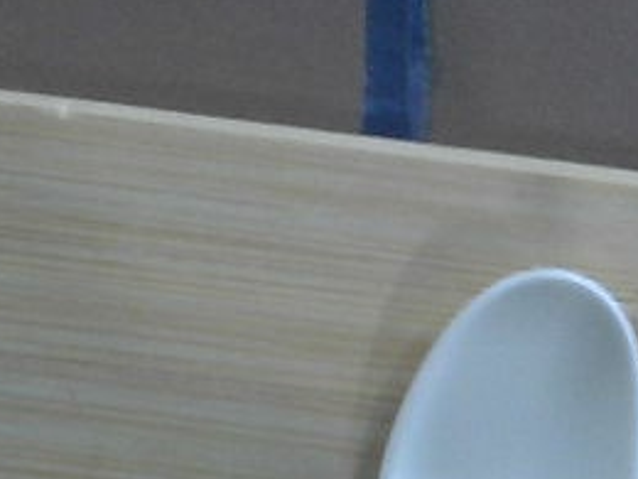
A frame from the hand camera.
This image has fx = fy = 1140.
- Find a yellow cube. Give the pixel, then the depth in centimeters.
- I can't see the yellow cube here.
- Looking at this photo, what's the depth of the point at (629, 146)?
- Roughly 17.3 centimetres.
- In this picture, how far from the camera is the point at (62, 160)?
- Roughly 16.8 centimetres.
